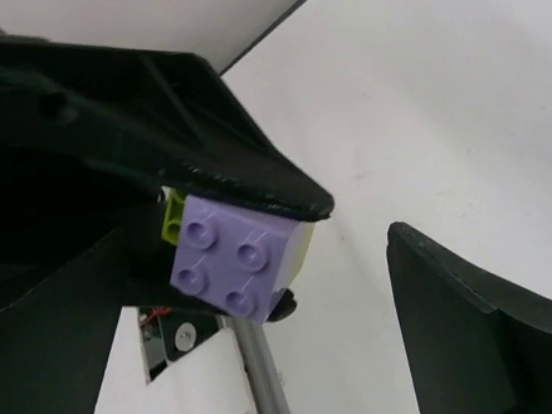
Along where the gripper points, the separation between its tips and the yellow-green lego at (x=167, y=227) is 1.6 cm.
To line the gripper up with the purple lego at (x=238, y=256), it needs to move 0.5 cm left.
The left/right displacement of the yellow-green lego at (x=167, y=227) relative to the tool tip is 3.2 cm left.
